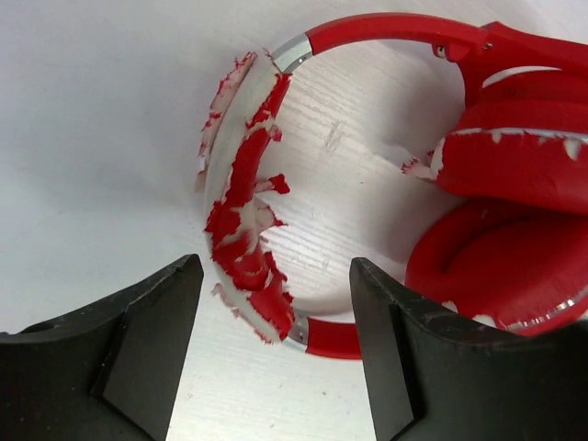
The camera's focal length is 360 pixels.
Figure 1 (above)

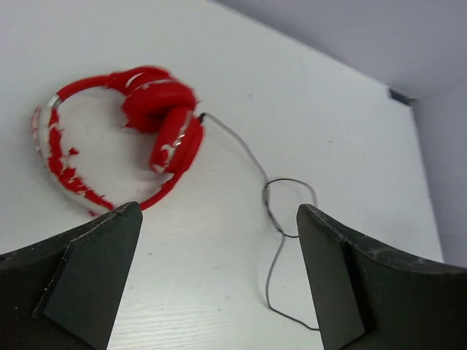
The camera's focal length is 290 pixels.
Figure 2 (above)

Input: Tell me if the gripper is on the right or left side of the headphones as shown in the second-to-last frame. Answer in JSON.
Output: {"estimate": "left"}
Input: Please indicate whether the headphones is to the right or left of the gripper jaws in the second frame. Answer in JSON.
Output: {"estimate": "left"}
